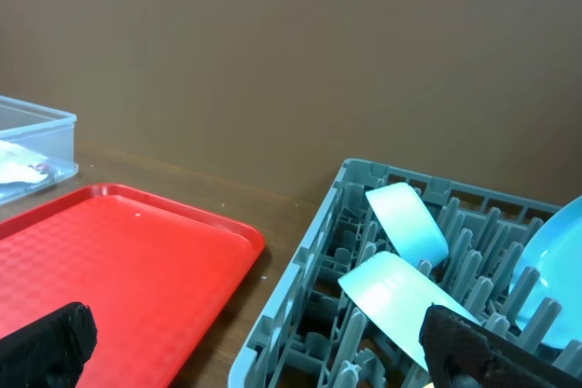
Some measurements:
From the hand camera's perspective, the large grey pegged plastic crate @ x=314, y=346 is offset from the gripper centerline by 181 mm down.
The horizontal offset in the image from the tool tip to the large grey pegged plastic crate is 50 mm to the right.
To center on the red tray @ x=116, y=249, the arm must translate left.
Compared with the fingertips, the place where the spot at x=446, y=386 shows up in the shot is lower.
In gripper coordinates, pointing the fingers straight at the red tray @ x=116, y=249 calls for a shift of 173 mm to the left and 169 mm down.
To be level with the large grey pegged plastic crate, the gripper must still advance 154 mm.
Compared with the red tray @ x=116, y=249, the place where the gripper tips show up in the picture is lower.
